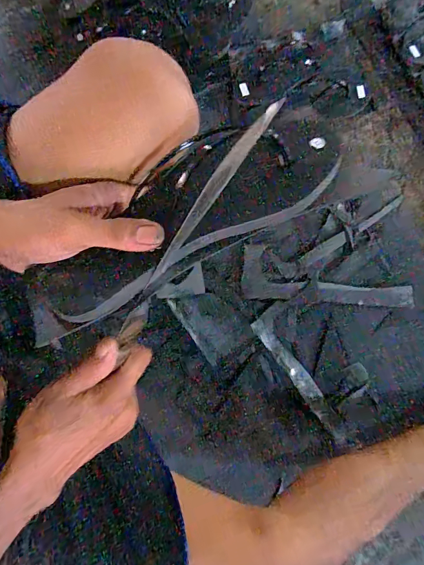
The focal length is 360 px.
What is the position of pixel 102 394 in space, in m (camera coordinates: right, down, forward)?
(-0.094, 0.096, 0.314)

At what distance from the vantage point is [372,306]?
0.637 m

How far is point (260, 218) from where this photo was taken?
24.83 inches

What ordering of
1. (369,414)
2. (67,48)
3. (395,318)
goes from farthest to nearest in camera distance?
(67,48) → (395,318) → (369,414)

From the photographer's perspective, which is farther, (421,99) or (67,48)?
(67,48)

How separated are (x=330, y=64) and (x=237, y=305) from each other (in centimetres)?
49.0

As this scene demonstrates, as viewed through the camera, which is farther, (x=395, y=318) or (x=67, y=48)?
(x=67, y=48)

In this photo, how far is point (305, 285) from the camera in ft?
2.090

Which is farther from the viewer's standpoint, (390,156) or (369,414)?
(390,156)

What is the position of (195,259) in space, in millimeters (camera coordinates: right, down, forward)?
(-28, -39, 614)

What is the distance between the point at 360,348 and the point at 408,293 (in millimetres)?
130

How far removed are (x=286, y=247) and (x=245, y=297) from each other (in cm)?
11.5

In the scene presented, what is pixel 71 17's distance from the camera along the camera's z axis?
2.499 ft

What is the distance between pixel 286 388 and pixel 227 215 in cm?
30.4

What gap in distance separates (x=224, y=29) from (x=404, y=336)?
2.326 feet

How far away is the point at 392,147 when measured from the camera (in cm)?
68.4

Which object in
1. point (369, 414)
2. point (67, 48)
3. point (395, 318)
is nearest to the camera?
point (369, 414)

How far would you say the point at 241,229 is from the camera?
0.628 meters

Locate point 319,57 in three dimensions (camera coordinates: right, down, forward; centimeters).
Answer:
(20.4, -42.5, 68.6)

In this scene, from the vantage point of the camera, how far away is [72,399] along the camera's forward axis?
1.009ft

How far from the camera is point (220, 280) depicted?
0.625 metres

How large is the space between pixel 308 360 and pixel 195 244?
272mm

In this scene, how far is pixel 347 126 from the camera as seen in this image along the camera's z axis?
27.20 inches
